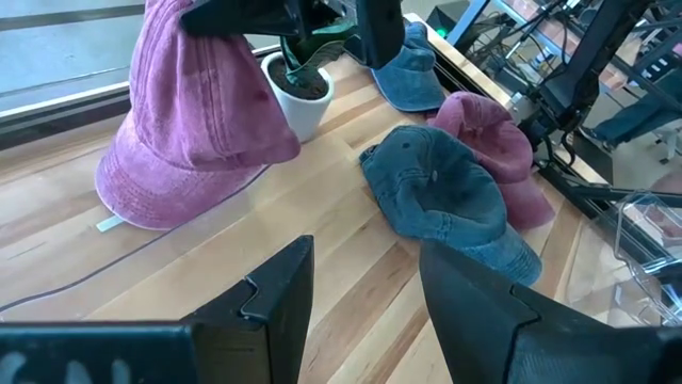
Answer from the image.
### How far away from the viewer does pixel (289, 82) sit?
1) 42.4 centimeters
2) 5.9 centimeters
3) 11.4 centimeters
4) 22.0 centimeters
1

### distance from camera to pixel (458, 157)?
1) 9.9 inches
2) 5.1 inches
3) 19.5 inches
3

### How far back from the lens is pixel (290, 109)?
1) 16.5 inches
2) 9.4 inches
1

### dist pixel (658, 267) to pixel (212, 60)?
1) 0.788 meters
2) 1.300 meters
1

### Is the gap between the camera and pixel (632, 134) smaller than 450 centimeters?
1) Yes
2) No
1

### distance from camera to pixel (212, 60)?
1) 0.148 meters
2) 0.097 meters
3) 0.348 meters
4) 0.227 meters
4

